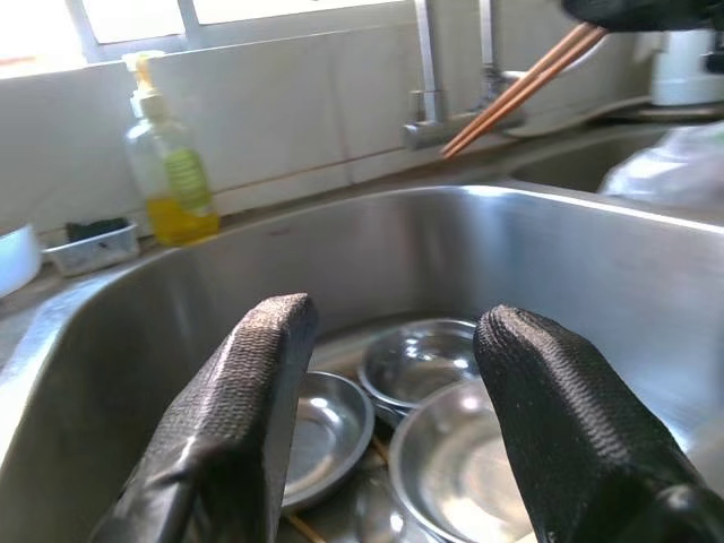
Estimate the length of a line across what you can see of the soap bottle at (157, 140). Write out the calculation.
True size ≈ 18.8 cm
Opposite edges: (128, 55), (193, 241)
Size in pixels = √((193 - 128)² + (241 - 55)²) = 197 px
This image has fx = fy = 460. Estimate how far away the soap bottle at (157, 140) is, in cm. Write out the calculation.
Distance = focal length × true size / size in pixels = 460 × 18.8 / 197 = 43.9 cm
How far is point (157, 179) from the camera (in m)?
0.462
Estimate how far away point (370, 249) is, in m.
0.567
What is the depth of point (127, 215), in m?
0.512
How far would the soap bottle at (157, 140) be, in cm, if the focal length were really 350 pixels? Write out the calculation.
Distance = focal length × true size / size in pixels = 350 × 18.8 / 197 = 33.4 cm
